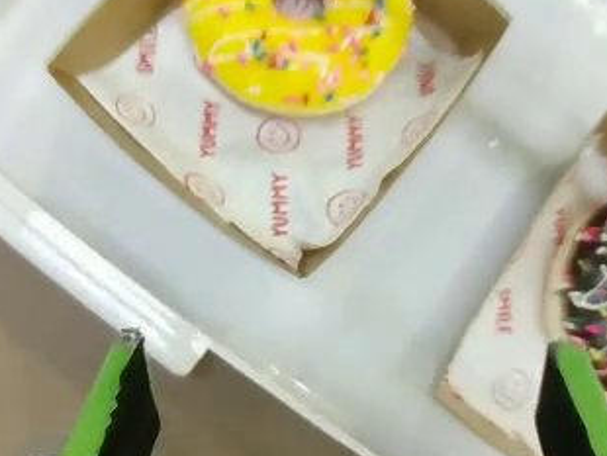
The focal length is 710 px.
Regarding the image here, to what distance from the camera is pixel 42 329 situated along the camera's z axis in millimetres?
280

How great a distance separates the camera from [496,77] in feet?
1.00

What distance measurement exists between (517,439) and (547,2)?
0.663 feet

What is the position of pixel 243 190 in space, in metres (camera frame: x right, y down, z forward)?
(-0.024, -0.015, 0.285)

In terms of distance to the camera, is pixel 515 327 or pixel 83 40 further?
pixel 515 327

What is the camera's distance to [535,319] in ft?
0.96

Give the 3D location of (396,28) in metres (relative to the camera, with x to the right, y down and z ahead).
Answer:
(0.037, -0.079, 0.274)

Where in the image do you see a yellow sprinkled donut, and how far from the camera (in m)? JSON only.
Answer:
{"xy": [298, 6], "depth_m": 0.284}

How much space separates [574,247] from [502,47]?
0.10m

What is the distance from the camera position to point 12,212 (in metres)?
0.26

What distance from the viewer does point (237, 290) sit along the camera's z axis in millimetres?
284

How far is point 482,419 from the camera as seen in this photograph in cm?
28.3

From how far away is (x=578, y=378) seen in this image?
121 mm

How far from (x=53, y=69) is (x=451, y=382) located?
0.665 ft

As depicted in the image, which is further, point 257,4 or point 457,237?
point 457,237

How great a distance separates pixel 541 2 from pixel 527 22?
1.4 centimetres

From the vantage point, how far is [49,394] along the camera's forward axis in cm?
27.8
